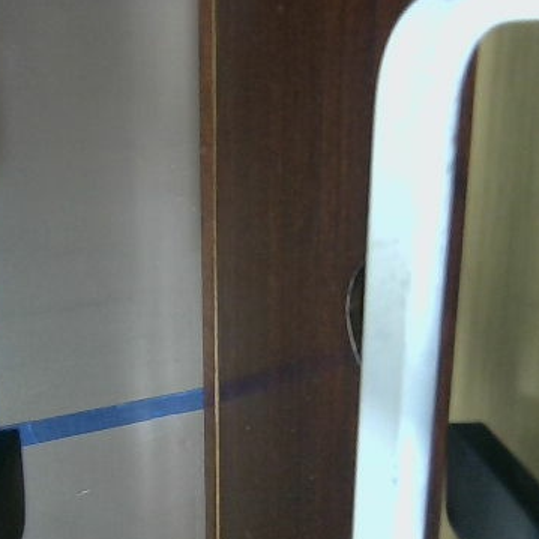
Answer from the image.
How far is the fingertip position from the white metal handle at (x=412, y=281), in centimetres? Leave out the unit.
6.5
